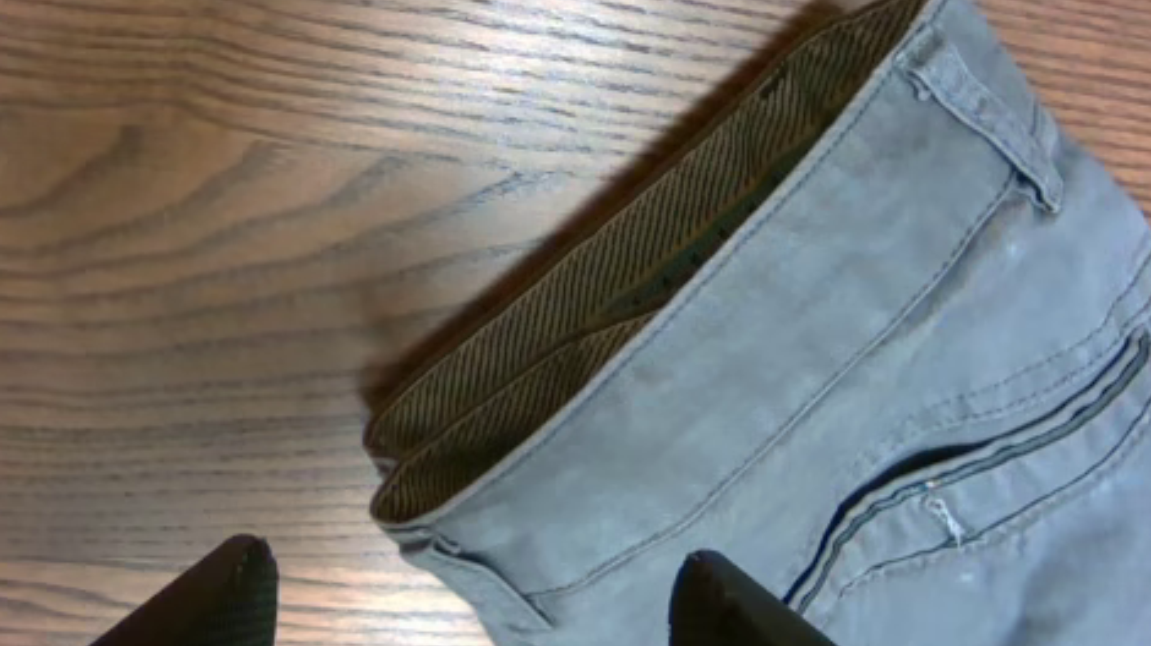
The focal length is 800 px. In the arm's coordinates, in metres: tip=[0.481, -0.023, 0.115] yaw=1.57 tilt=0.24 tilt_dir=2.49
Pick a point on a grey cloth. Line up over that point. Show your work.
Grey cloth: at (873, 370)
Going straight down, the gripper lands at: (408, 309)
Gap right in the image ≈ 0.118 m
Gap up in the image ≈ -0.012 m
Image right, in the arm's axes = (cos(yaw), sin(yaw)) = (cos(1.57), sin(1.57)) = (0.001, 1.000)
Image up, in the arm's axes = (-sin(yaw), cos(yaw)) = (-1.000, 0.001)
Move = gap right × image right + gap up × image up = 0.118 × (0.001, 1.000) + (-0.012) × (-1.000, 0.001) = (0.012, 0.118) m
New position = tip + move = (0.481, -0.023) + (0.012, 0.118) = (0.493, 0.095) m
Distance to move = √(0.012² + 0.118²) = 0.119 m
Already lined up (within 0.02 m)? 0.119 ≥ 0.02, so no
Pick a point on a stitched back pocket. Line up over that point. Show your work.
Stitched back pocket: at (963, 490)
Going straight down, the gripper lands at: (408, 309)
Gap right in the image ≈ 0.167 m
Gap up in the image ≈ -0.059 m
Image right, in the arm's axes = (cos(yaw), sin(yaw)) = (cos(1.57), sin(1.57)) = (0.001, 1.000)
Image up, in the arm's axes = (-sin(yaw), cos(yaw)) = (-1.000, 0.001)
Move = gap right × image right + gap up × image up = 0.167 × (0.001, 1.000) + (-0.059) × (-1.000, 0.001) = (0.059, 0.167) m
New position = tip + move = (0.481, -0.023) + (0.059, 0.167) = (0.540, 0.144) m
Distance to move = √(0.059² + 0.167²) = 0.177 m
Already lined up (within 0.02 m)? 0.177 ≥ 0.02, so no
